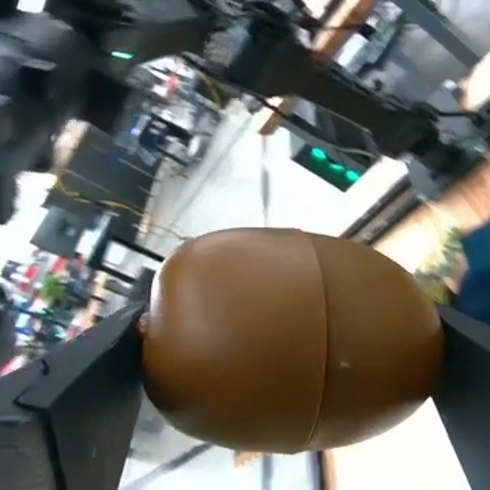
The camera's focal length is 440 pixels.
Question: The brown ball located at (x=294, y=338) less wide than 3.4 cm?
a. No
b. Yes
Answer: a. No

